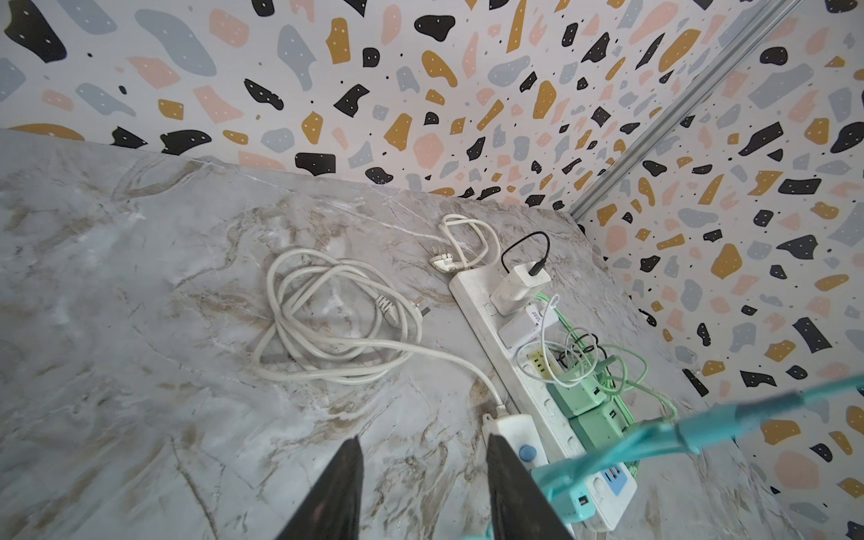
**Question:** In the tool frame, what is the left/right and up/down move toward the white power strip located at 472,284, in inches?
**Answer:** 2.4 in right and 3.8 in down

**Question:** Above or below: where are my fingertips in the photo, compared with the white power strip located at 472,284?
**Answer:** below

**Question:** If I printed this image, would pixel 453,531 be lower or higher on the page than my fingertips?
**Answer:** lower

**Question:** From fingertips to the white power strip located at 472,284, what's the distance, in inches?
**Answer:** 12.3 in

